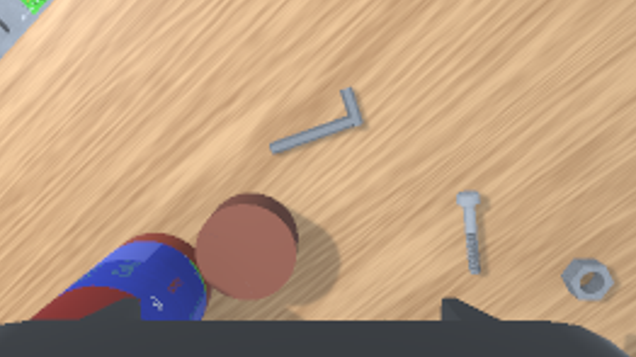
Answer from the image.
On which side, left or right, of the fingers is the hex key? Right.
How far forward must the end effector still travel before its fingertips draw level with the bolt? About 5 inches.
Is the cylinder within a radius of 2 inches around the gripper fingertips? (Y/N) N.
What's the lateral misalignment of the nut relative to the jaws? 6 inches to the right.
